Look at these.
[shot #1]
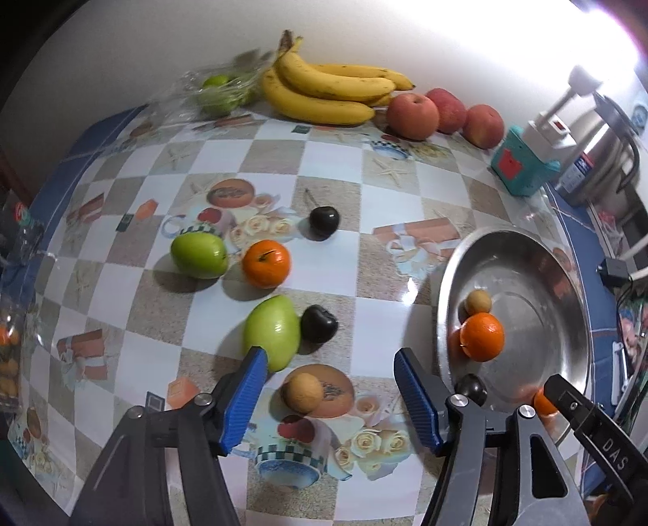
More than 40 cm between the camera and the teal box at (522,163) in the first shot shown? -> no
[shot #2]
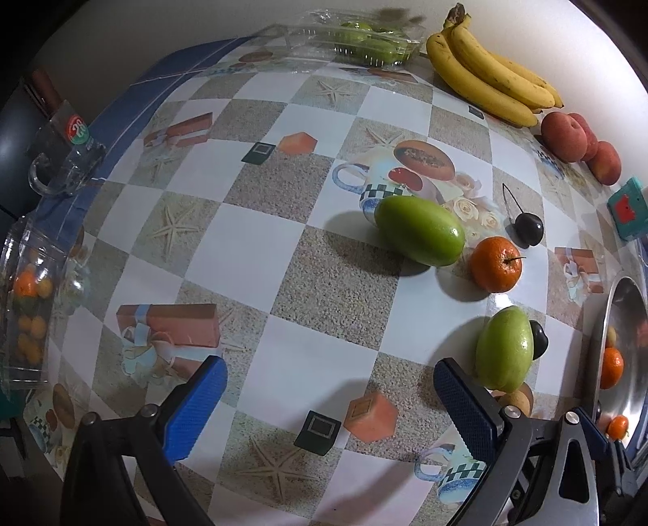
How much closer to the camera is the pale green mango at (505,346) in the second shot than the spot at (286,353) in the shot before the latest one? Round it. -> 4 cm
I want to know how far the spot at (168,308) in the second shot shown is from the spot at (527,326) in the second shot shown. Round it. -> around 23 cm
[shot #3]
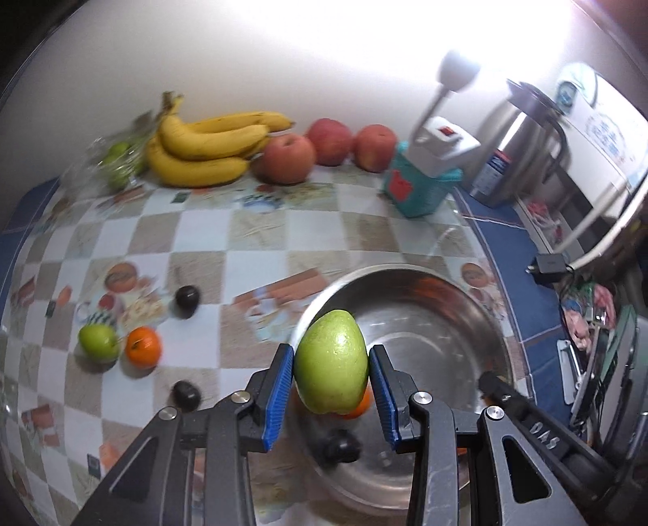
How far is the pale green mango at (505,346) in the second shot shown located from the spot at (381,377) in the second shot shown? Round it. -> around 7 cm
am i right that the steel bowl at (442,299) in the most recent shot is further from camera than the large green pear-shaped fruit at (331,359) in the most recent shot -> yes
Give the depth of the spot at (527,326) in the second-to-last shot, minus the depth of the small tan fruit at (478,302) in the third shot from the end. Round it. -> -7 cm
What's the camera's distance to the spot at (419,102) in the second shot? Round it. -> around 20 cm
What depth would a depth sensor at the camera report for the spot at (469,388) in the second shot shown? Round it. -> around 8 cm
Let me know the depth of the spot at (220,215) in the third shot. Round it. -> around 27 cm
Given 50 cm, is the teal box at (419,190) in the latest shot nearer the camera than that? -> yes
